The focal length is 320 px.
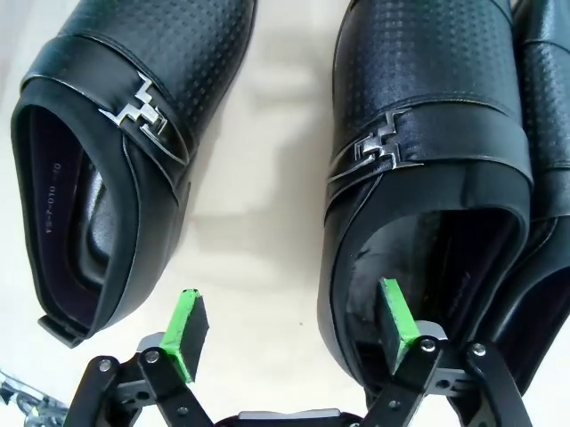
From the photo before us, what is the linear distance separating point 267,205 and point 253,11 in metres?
0.120

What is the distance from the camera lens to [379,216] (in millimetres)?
97

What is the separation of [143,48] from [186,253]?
5.72 inches

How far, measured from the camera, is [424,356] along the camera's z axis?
0.275 ft

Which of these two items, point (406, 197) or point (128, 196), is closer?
point (406, 197)

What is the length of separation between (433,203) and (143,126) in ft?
0.377

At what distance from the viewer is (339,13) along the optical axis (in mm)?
155

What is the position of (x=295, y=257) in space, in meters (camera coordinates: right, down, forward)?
(0.012, 0.023, 0.208)

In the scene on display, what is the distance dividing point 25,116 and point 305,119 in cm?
15.5

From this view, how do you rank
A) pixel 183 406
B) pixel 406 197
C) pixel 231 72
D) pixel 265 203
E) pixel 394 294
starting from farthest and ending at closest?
1. pixel 265 203
2. pixel 231 72
3. pixel 394 294
4. pixel 406 197
5. pixel 183 406

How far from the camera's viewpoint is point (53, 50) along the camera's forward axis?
0.338 ft

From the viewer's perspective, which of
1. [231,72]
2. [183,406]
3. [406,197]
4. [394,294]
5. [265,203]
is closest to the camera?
[183,406]

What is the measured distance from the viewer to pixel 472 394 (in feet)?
0.253

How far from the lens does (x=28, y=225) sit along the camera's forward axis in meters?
0.149

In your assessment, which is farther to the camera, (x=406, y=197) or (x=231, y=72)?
(x=231, y=72)

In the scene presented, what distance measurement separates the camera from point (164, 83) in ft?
0.424

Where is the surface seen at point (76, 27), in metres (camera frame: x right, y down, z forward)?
(-0.090, -0.088, 0.107)

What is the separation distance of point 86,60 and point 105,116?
0.027m

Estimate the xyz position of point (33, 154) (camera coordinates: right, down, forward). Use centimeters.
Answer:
(-13.5, -3.7, 14.2)

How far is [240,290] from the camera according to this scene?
0.225 m

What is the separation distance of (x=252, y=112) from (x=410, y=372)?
16.0 centimetres

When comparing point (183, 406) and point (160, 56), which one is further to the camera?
point (160, 56)

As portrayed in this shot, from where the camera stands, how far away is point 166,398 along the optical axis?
75mm
